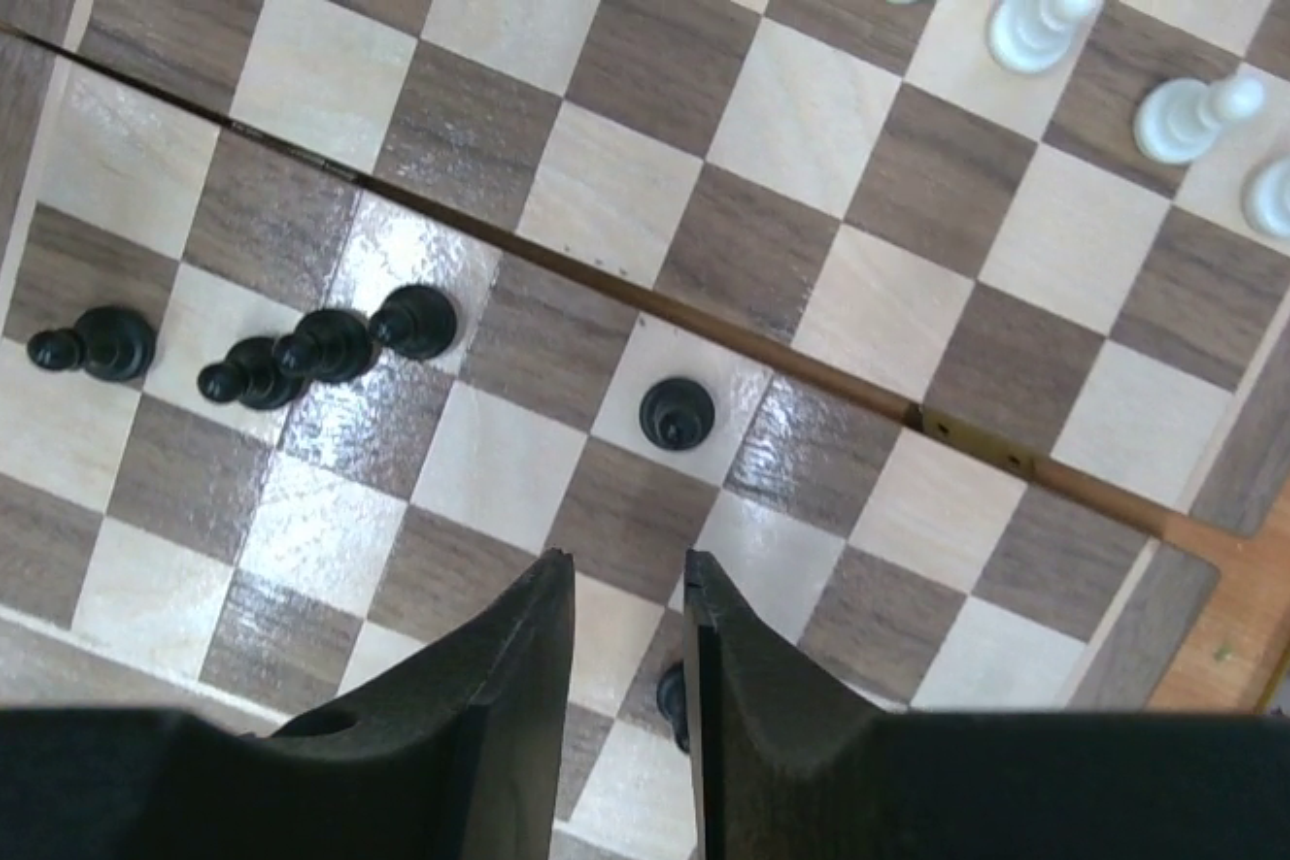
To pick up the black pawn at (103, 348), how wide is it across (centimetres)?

1.4 centimetres

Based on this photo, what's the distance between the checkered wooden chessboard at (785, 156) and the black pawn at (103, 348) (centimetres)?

14.2 centimetres

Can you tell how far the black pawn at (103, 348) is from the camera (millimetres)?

166 millimetres

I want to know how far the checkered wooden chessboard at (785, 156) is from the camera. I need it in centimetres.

16.8 centimetres

